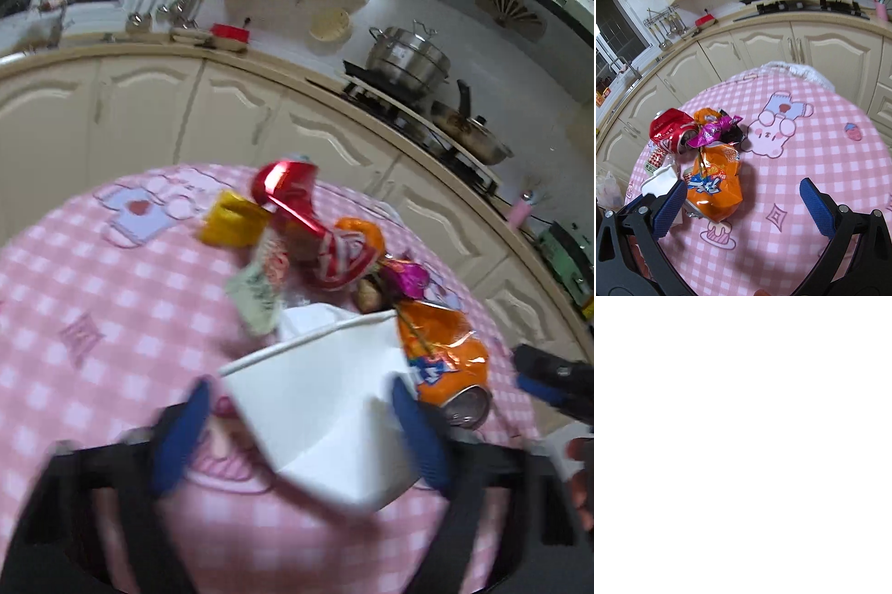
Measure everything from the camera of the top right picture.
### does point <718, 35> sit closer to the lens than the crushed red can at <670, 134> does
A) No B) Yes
A

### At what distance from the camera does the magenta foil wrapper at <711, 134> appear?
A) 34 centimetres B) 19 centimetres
B

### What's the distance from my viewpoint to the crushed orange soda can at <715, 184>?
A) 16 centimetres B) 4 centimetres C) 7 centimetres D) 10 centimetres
A

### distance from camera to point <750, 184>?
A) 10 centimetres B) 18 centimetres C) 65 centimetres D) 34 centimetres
B

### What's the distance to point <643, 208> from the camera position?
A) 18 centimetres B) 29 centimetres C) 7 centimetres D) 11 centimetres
C

